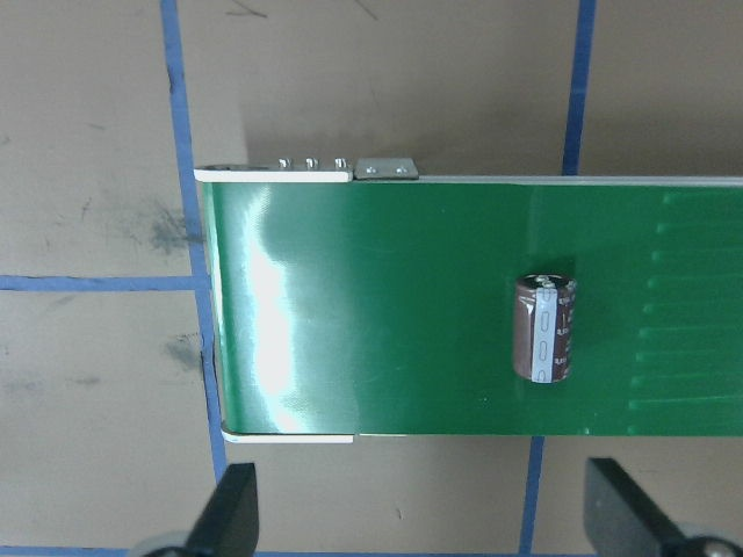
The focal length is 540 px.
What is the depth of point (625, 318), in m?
0.300
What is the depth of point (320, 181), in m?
0.275
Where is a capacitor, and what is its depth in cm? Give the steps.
Pixel: (546, 296)
Opposite edges: (539, 382), (546, 274)
Span in the image = sqrt((546 - 539)^2 + (382 - 274)^2) = 108 px
Actual span: about 5.9 cm
Depth = focal length * actual span / span in the image = 540 * 5.9 / 108 = 29.5 cm
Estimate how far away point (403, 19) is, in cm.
31.4
